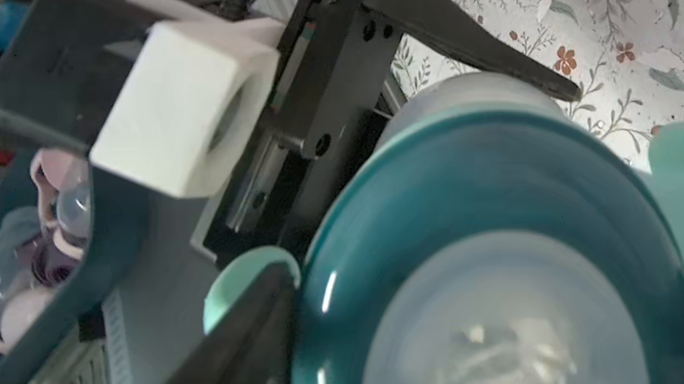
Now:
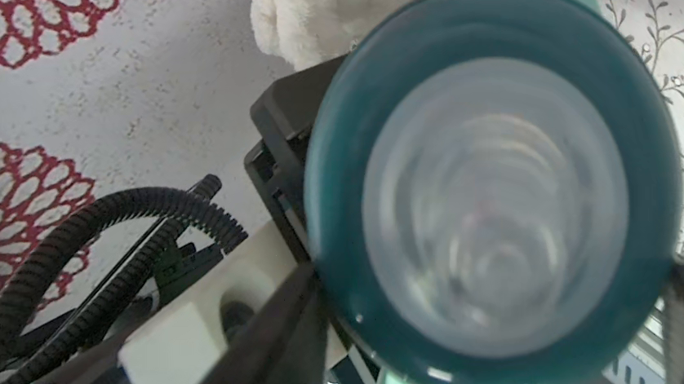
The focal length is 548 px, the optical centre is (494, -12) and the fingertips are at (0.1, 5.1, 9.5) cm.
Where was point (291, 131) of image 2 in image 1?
[372, 3]
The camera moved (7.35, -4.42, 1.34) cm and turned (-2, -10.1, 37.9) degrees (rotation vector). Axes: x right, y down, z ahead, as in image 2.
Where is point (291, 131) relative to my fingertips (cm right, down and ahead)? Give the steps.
In image 1: (372, 3)
Lens distortion: small
With the camera's turn undone = (372, 3) rotated by (2, 10.1, -37.9) degrees = (492, 25)
Shift in x = 492 − 291 = 201 px
Pixels from centre = 492 − 494 = -2 px
Depth = (focal length × move right − pixels from centre × move ahead) / shift = (548 × 7.35 − (-2) × 1.34) / 201 = (4027.8 − (-2.68)) / 201 = 4030.48 / 201 = 20.1 cm
Right of the camera ≈ -7.4 cm
Down from the camera ≈ 4.9 cm
From the fingertips = (right, down, depth) − fingertips = (-7.4, 4.9, 20.1) − (0.1, 5.1, 9.5) = (-7.5, -0.2, 10.6) cm
If I closed now, would that point be between the fingertips? no
